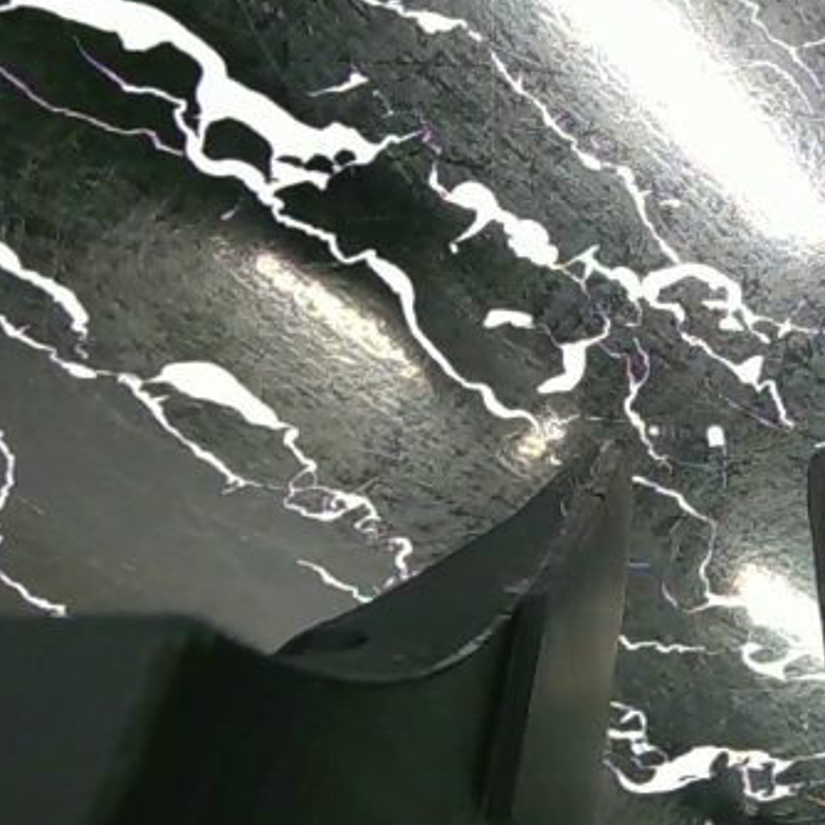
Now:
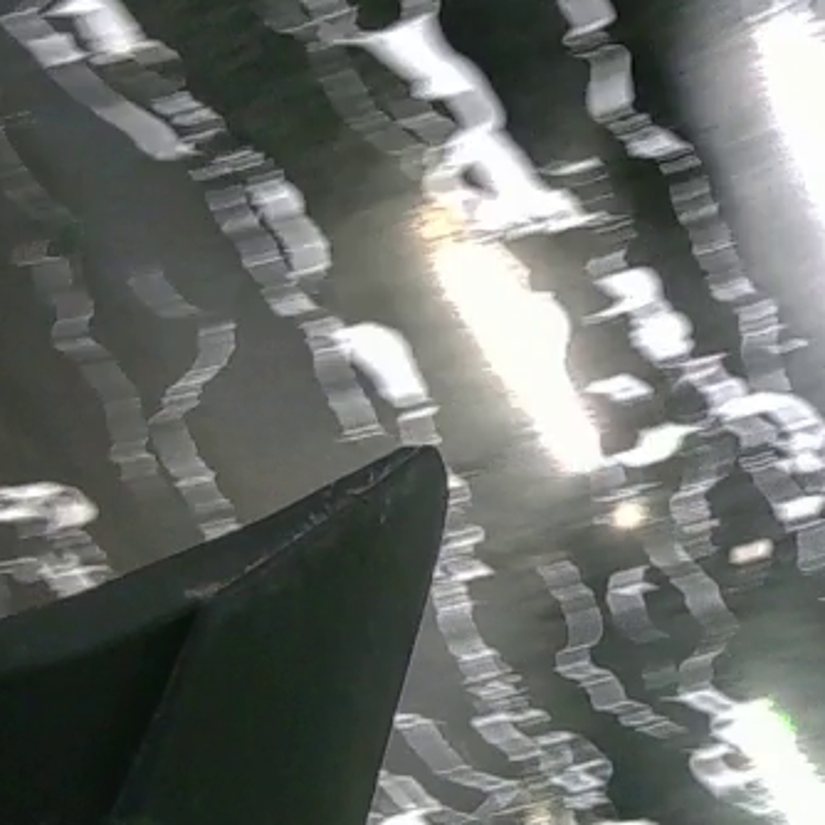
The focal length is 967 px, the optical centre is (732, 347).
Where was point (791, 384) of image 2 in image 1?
[680, 252]
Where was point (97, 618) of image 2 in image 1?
on the gripper
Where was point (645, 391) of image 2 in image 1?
[527, 317]
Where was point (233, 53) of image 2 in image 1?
out of view
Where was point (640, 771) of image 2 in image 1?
[677, 704]
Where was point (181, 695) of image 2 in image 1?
on the gripper
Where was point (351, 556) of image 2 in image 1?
on the gripper
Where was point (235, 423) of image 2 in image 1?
[67, 535]
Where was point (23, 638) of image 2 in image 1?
on the gripper
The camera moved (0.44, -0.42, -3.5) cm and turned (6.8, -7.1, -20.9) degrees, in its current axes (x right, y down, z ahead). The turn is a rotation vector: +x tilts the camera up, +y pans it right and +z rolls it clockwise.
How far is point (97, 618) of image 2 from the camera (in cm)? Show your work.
Same point in image 1: it moves with the camera, so can't triangulate
Estimated depth ~ 7.7 cm
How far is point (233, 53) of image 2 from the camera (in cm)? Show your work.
Same point in image 1: out of view, so can't triangulate
Estimated depth ~ 22.4 cm
